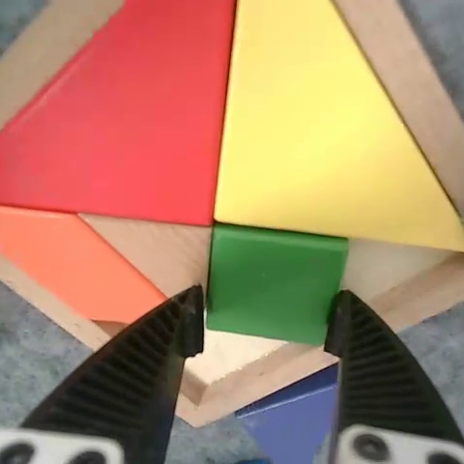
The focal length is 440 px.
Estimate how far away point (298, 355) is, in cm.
14.1
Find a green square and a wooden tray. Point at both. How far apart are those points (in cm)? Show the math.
Green square: at (276, 275), depth ≈ 11.8 cm
Wooden tray: at (421, 107), depth ≈ 9.9 cm
Difference in the image plane ≈ 5.0 cm
Depth difference = 11.8 - 9.9 = 1.9 cm
Straight-line distance = √(difference in the image plane² + depth difference²) = √(5.0² + 1.9²) = 5.3 cm
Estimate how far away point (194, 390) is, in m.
0.154
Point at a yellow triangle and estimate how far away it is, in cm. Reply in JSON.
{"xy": [320, 127], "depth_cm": 10.1}
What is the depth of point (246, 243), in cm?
11.4
